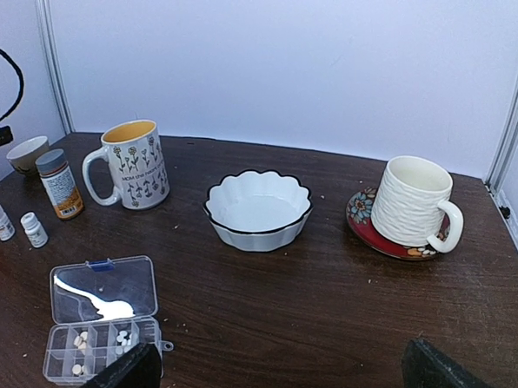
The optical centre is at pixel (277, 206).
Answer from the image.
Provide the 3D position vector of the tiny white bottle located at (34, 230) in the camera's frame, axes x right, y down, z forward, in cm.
(-36.1, 3.7, 33.4)
